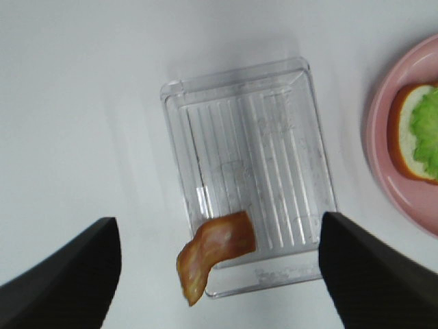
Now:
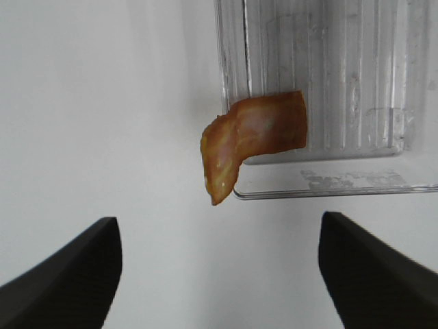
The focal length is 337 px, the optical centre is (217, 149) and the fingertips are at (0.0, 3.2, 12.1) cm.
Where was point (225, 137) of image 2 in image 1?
[193, 256]
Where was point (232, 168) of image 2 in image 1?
[201, 277]
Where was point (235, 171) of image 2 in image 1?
[204, 278]
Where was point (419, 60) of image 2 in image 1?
[317, 183]
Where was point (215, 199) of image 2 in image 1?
[191, 302]
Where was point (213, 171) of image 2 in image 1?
[187, 282]
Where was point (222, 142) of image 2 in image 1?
[191, 260]
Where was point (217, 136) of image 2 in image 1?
[187, 257]
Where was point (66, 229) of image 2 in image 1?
out of view
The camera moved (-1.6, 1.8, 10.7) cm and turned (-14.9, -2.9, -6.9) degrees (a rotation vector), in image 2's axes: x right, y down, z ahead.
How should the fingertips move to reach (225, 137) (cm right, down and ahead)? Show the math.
In image 1: (193, 256)
Lens distortion: small
Without the rotation = (193, 256) rotated by (14.9, 2.9, 6.9) degrees = (204, 163)
Parallax in y = 163 - 137 = 26 px
Pixels from centre = 163 - 149 = 14 px
Depth = (focal length * move down - pixels from centre * move ahead) / parallax = (337 * 1.8 - 14 * 10.7) / 26 = (606.6 - 149.8) / 26 = 456.8 / 26 = 17.6 cm
Right of the camera = (x - centre x) * depth / focal length = (225 - 217) * 17.6 / 337 = 0.4 cm
Down from the camera = (y - centre y) * depth / focal length = (137 - 149) * 17.6 / 337 = -0.6 cm
Offset = (right, down, depth) - fingertips = (0.4, -0.6, 17.6) - (0.0, 3.2, 12.1) = (0.4, -3.8, 5.5) cm
Between the fingers? no
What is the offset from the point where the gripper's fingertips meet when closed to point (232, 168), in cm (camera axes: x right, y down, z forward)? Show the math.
In image 1: (201, 277)
Lens distortion: small
Without the rotation = (201, 277) rotated by (14.9, 2.9, 6.9) degrees = (209, 182)
Parallax in x = 209 - 232 = -23 px
Pixels from centre = 209 - 217 = -8 px
Depth = (focal length * move right - pixels from centre * move ahead) / parallax = (337 * (-1.6) - (-8) * 10.7) / (-23) = (-539.2 - (-85.6)) / (-23) = -453.6 / (-23) = 19.7 cm
Right of the camera = (x - centre x) * depth / focal length = (232 - 217) * 19.7 / 337 = 0.9 cm
Down from the camera = (y - centre y) * depth / focal length = (168 - 149) * 19.7 / 337 = 1.1 cm
Offset = (right, down, depth) - fingertips = (0.9, 1.1, 19.7) - (0.0, 3.2, 12.1) = (0.9, -2.1, 7.6) cm
Between the fingers? no
